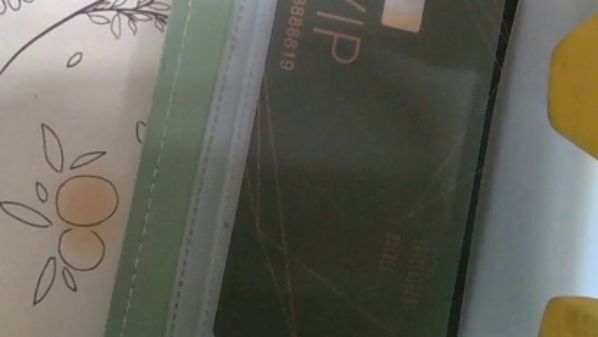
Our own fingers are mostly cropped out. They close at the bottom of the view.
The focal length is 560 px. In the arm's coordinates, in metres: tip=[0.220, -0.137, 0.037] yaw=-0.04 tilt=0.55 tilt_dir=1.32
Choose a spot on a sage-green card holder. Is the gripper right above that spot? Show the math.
Sage-green card holder: at (354, 234)
Where the gripper would land: (256, 300)
Gap right in the picture ≈ 0.021 m
Gap up in the picture ≈ 0.013 m
Picture right, in the arm's axes = (cos(yaw), sin(yaw)) = (cos(-0.04), sin(-0.04)) = (0.999, -0.040)
Picture up, in the arm's axes = (-sin(yaw), cos(yaw)) = (0.040, 0.999)
Move = gap right × picture right + gap up × picture up = 0.021 × (0.999, -0.040) + 0.013 × (0.040, 0.999) = (0.021, 0.012) m
New position = tip + move = (0.220, -0.137) + (0.021, 0.012) = (0.241, -0.125) m
Distance to move = √(0.021² + 0.012²) = 0.024 m
Lined up (within 0.02 m)? 0.024 ≥ 0.02, so no
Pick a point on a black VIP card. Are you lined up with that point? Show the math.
Black VIP card: at (362, 170)
Where the gripper would land: (256, 300)
Gap right in the picture ≈ 0.023 m
Gap up in the picture ≈ 0.026 m
Picture right, in the arm's axes = (cos(yaw), sin(yaw)) = (cos(-0.04), sin(-0.04)) = (0.999, -0.040)
Picture up, in the arm's axes = (-sin(yaw), cos(yaw)) = (0.040, 0.999)
Move = gap right × picture right + gap up × picture up = 0.023 × (0.999, -0.040) + 0.026 × (0.040, 0.999) = (0.024, 0.025) m
New position = tip + move = (0.220, -0.137) + (0.024, 0.025) = (0.244, -0.112) m
Distance to move = √(0.024² + 0.025²) = 0.035 m
Lined up (within 0.02 m)? 0.035 ≥ 0.02, so no
